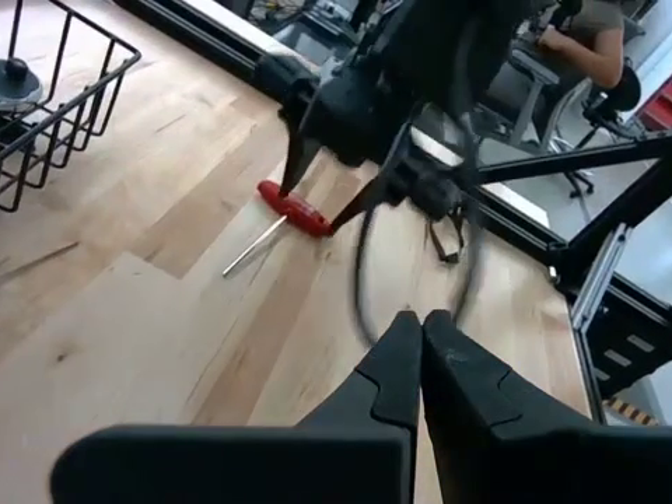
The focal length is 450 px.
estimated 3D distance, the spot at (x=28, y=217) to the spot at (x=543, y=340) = 49 centimetres
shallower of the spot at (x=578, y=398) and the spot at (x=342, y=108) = The spot at (x=342, y=108)
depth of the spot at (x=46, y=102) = 40 centimetres
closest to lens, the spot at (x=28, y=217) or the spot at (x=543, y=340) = The spot at (x=28, y=217)
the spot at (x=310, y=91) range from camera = 34 centimetres
